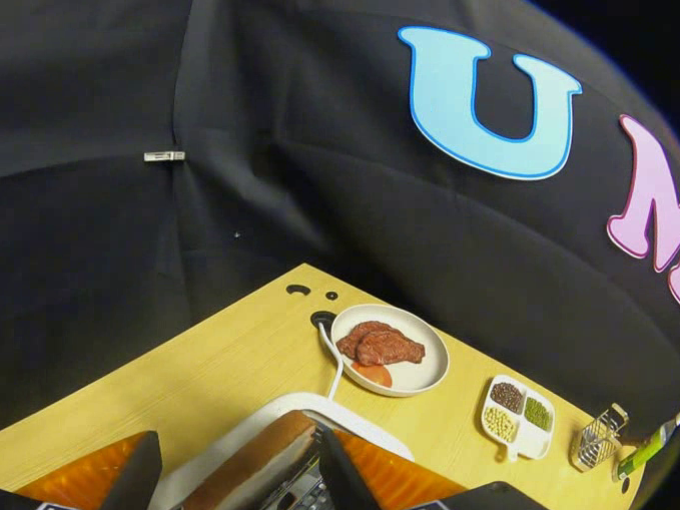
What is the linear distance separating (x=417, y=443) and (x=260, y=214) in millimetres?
672

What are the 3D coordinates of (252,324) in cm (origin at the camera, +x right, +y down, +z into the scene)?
(-14.7, 13.4, 53.3)

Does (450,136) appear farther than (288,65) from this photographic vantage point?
No

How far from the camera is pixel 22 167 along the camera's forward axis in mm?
389

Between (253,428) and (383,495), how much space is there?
0.403 ft

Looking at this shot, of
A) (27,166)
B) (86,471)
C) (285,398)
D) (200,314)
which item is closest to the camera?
(86,471)

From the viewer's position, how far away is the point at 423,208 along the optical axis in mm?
633

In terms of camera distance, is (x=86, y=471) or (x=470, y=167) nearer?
(x=86, y=471)

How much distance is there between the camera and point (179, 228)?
2.652 feet

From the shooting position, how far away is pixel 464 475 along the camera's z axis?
0.320 metres

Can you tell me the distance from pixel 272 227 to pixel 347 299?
0.290m

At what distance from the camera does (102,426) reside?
0.255 m

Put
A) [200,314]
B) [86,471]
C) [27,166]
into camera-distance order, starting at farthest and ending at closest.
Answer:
[200,314] → [27,166] → [86,471]

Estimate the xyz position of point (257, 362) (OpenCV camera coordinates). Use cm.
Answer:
(-11.6, 18.0, 44.5)

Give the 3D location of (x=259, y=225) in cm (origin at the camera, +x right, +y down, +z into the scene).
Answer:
(-20.2, -8.9, 82.9)

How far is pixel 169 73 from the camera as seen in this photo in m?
0.610

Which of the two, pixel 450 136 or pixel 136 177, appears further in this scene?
pixel 136 177

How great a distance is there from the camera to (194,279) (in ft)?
2.860

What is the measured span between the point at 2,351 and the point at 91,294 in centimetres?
28.6

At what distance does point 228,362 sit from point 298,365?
0.105 meters

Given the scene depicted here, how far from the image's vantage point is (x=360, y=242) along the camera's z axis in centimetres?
72.3

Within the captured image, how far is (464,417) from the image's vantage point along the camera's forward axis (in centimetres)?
42.5

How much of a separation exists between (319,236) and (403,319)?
0.295 meters
